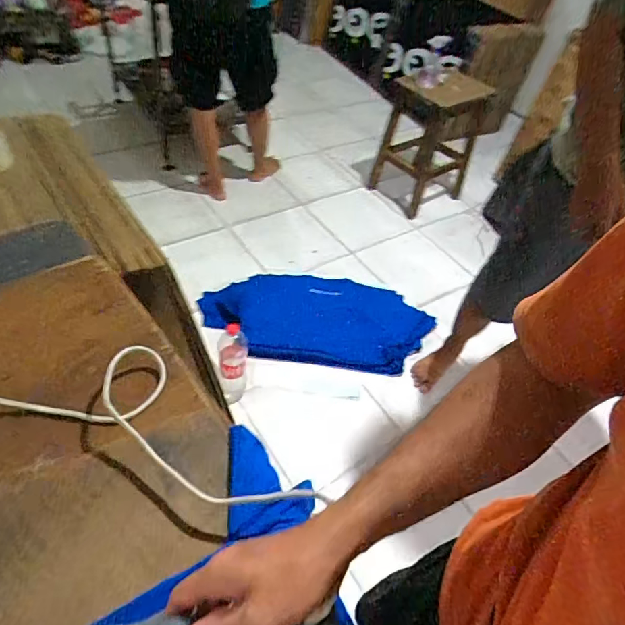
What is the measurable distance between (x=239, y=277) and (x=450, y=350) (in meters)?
0.943

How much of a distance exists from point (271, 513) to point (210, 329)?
4.189 ft

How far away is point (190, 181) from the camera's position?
234.9 cm

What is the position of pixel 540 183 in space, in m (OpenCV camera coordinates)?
(0.622, -0.351, 1.283)

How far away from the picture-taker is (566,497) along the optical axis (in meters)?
0.369

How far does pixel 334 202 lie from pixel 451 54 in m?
1.014

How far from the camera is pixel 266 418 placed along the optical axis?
5.139 feet

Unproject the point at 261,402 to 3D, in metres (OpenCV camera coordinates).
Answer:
(-0.170, 0.302, 1.578)

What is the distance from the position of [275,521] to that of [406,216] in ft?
6.672

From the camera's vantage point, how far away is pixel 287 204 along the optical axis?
2375 millimetres

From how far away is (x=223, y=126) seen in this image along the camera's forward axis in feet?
7.268

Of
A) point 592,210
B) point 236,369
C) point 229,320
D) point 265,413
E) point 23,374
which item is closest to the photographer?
point 23,374

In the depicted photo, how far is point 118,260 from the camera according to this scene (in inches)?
30.94

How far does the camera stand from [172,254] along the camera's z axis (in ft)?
6.259

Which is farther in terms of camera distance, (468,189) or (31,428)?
(468,189)

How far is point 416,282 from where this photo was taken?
2.025 metres

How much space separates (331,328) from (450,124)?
4.842 feet

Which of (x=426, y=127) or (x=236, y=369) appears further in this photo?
(x=426, y=127)

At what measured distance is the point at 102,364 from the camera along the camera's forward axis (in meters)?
0.634

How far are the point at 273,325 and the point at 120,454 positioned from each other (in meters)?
1.183

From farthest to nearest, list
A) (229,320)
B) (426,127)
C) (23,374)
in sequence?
(426,127)
(229,320)
(23,374)

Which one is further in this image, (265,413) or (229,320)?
(229,320)

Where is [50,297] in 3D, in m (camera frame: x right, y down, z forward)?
(-0.376, -0.022, 0.684)
